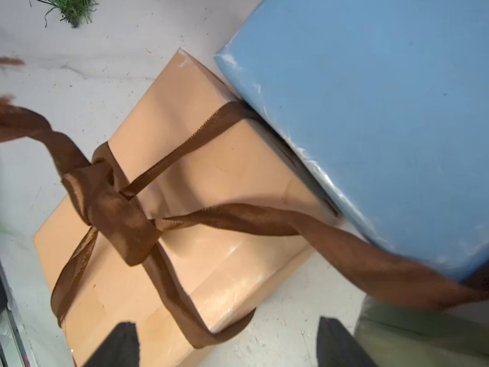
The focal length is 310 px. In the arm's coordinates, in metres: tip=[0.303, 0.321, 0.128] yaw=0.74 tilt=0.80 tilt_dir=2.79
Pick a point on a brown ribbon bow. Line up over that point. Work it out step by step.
Brown ribbon bow: pixel (395, 279)
Spot straight below the gripper: (301, 289)
Gap right in the image ≈ 0.050 m
Gap up in the image ≈ 0.016 m
Image right, in the arm's axes = (cos(yaw), sin(yaw)) = (cos(0.74), sin(0.74)) = (0.738, 0.674)
Image up, in the arm's axes = (-sin(yaw), cos(yaw)) = (-0.674, 0.738)
Move = gap right × image right + gap up × image up = 0.050 × (0.738, 0.674) + 0.016 × (-0.674, 0.738) = (0.026, 0.046) m
Target = tip + move = (0.303, 0.321) + (0.026, 0.046) = (0.329, 0.367) m
Length of the move = √(0.026² + 0.046²) = 0.053 m
Lined up before the move (within 0.02 m)? 0.053 ≥ 0.02, so no
